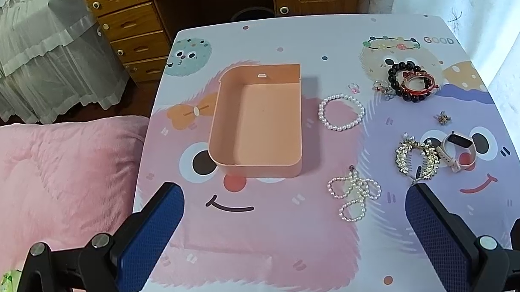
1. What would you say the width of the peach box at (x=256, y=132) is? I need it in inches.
5.4
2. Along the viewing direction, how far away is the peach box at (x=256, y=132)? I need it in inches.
16.0
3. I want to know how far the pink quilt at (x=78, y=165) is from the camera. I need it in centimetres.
51.0
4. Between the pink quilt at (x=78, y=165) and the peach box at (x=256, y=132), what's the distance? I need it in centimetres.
52.5
